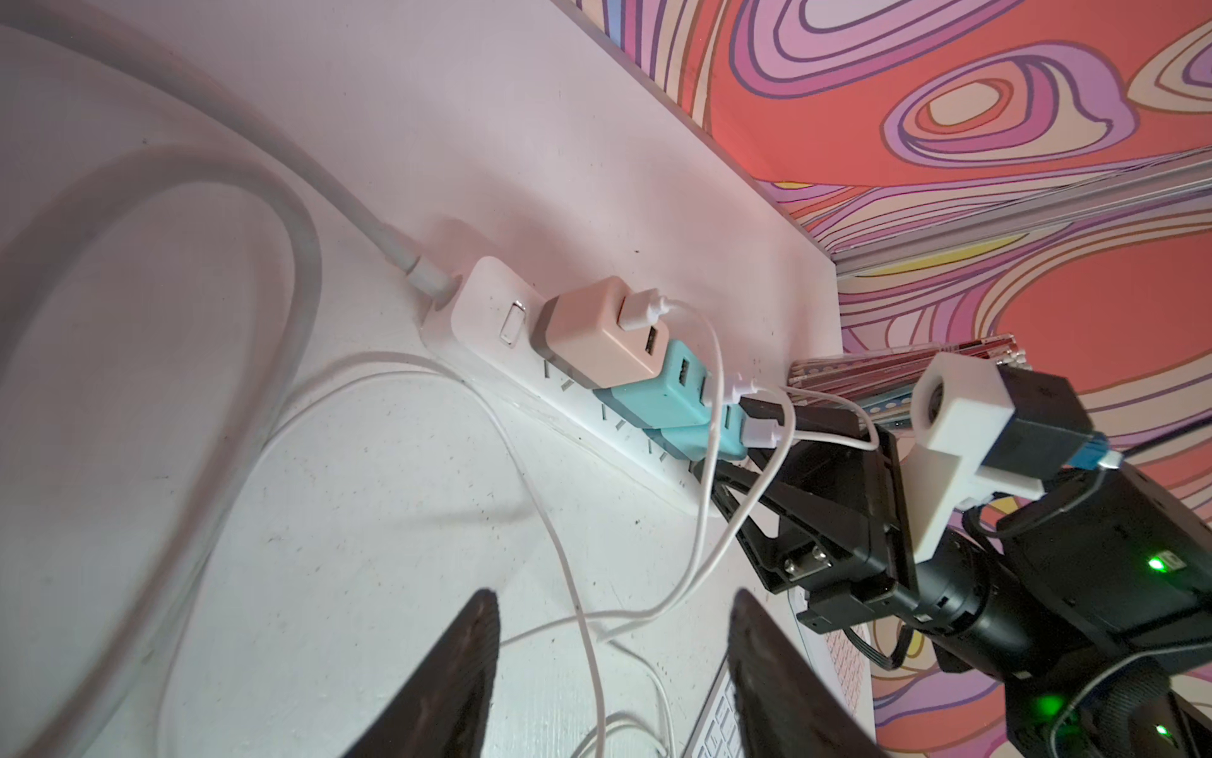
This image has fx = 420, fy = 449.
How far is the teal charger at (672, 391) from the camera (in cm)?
20.8
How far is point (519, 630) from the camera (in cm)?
19.4
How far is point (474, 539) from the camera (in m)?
0.182
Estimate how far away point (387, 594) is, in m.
0.157
